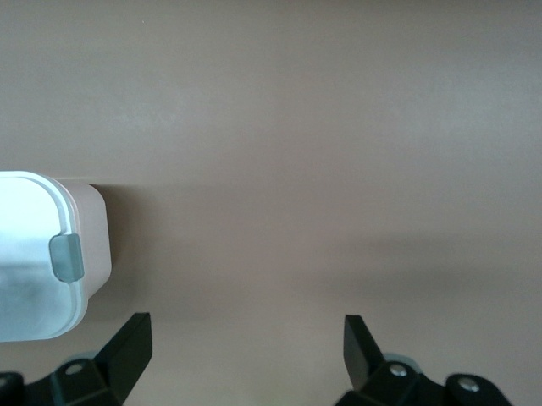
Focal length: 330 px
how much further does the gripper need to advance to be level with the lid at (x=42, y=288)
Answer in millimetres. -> It's 279 millimetres.
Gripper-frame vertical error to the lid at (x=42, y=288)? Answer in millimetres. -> You'd move 89 millimetres down.
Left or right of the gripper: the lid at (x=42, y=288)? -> The answer is left.
